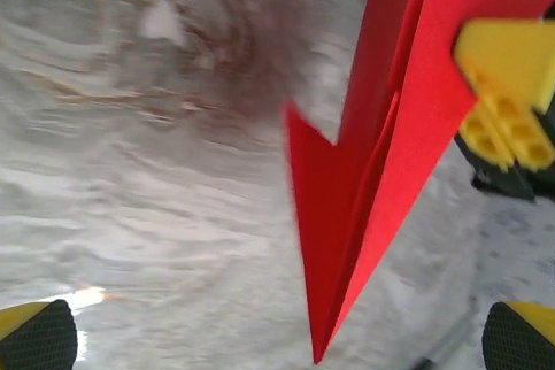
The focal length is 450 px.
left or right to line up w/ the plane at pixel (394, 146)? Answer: The answer is right.
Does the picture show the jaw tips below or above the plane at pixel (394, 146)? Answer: In the picture, the jaw tips are below the plane at pixel (394, 146).
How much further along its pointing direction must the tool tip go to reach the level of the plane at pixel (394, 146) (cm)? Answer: 7.5 cm.
